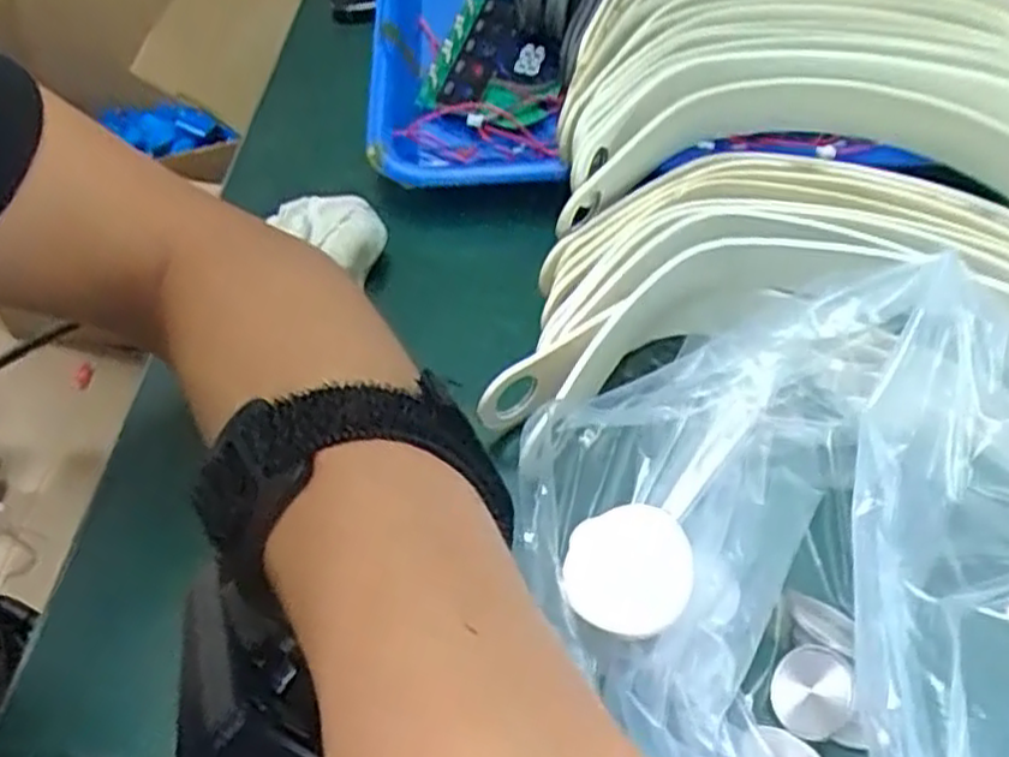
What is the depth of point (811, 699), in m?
0.239
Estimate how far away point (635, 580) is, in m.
0.235
